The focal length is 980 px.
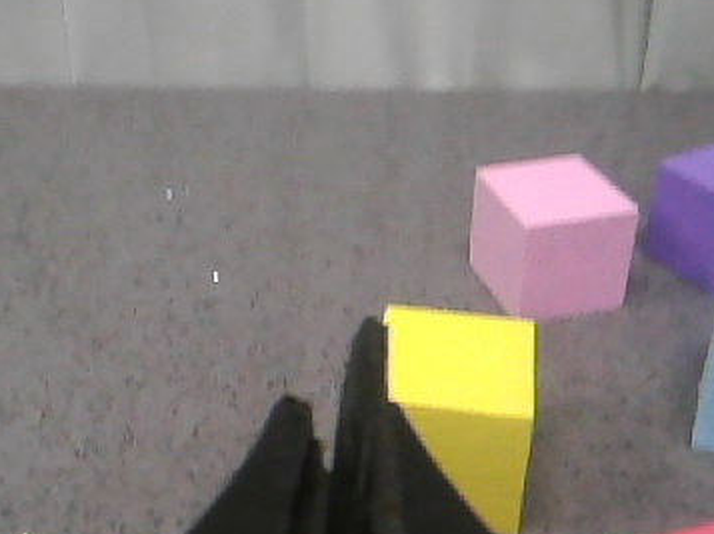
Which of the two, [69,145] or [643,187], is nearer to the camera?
[643,187]

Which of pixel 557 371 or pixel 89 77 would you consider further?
pixel 89 77

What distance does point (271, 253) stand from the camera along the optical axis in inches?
21.65

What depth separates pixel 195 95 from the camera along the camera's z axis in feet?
2.459

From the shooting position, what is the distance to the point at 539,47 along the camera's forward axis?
2.467 ft

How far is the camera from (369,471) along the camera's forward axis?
0.335 feet

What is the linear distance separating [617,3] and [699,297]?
305mm

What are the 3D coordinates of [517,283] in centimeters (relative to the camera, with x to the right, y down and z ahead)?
(7.9, 0.8, 48.2)

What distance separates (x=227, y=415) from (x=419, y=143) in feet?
0.988

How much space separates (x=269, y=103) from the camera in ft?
2.412

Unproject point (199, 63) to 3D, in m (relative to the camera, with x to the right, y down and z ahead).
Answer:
(-0.122, -0.158, 0.754)

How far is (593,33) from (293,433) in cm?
68.9

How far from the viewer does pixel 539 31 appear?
0.745 meters

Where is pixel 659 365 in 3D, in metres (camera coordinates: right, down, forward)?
(0.143, 0.046, 0.467)

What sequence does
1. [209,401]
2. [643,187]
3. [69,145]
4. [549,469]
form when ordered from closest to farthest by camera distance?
1. [549,469]
2. [209,401]
3. [643,187]
4. [69,145]

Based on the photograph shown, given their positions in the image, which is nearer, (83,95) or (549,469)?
(549,469)

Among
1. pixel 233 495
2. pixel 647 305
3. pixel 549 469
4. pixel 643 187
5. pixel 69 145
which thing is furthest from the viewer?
pixel 69 145

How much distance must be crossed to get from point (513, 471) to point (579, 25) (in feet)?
1.557

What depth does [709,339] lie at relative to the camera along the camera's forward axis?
48.5 centimetres

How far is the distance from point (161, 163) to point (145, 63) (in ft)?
0.464

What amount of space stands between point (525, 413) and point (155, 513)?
152 mm

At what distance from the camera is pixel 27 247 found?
0.557 meters

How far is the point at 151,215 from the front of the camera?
0.587 metres
